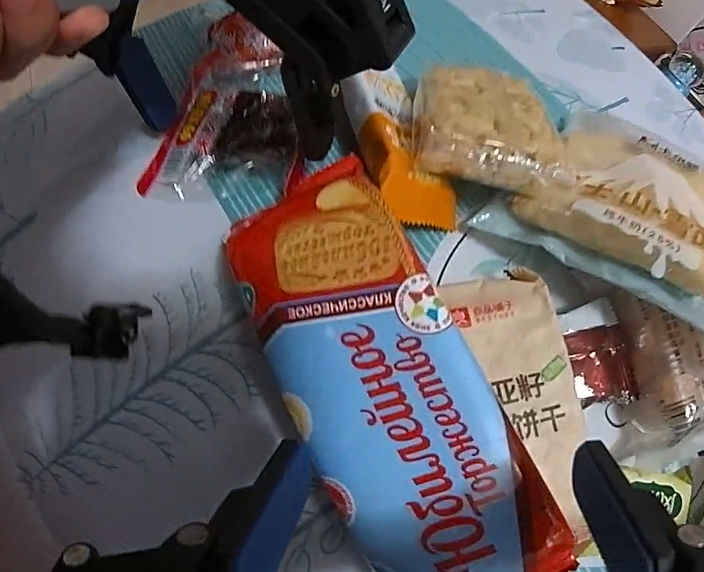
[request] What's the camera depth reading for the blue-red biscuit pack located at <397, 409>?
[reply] 12.5 centimeters
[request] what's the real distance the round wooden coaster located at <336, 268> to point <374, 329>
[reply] not in frame
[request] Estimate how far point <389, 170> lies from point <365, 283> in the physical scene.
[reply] 5.9 centimeters
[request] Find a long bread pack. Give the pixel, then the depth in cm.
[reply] <642, 215>, 16.1 centimeters
